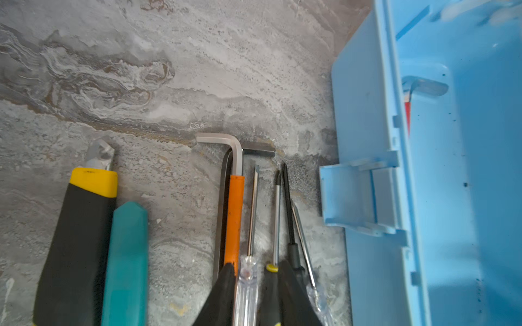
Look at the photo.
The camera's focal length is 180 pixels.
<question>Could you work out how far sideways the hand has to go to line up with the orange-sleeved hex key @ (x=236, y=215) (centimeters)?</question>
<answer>Left 1.4 centimeters.</answer>
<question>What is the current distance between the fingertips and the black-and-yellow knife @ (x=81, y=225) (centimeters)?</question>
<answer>13.0 centimeters.</answer>
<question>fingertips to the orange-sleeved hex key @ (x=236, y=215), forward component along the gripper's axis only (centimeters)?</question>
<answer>5.3 centimeters.</answer>
